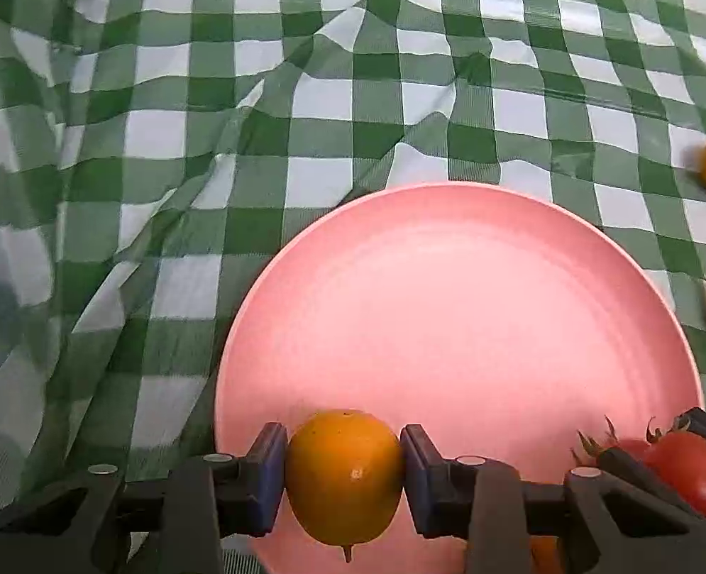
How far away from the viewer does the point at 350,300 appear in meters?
0.22

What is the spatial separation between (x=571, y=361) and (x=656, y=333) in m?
0.04

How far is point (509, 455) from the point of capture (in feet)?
0.64

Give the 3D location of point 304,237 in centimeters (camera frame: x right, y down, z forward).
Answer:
(-1.9, -2.0, 20.9)

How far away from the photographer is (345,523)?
0.401 ft

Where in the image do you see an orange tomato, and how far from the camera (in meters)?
(345, 477), 0.122 meters

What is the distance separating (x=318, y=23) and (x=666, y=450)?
0.997 feet

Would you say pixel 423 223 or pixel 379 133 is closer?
pixel 423 223

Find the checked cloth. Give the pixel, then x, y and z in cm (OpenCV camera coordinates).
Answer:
[290, 47], at (-3.8, -14.6, 29.8)

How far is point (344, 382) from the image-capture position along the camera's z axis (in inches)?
7.99

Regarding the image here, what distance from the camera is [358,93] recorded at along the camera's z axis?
0.937 feet

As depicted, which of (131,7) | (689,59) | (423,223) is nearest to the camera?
(423,223)

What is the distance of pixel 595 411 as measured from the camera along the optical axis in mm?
201

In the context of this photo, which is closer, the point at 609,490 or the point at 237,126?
the point at 609,490

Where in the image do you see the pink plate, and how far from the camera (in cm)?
[460,289], 22.4 cm

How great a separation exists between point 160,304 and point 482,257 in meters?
0.14

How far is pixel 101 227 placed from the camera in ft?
0.75

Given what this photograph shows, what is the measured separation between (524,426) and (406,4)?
0.907 ft

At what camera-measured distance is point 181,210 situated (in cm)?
24.1

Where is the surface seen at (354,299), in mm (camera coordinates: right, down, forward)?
(1, 5, 216)
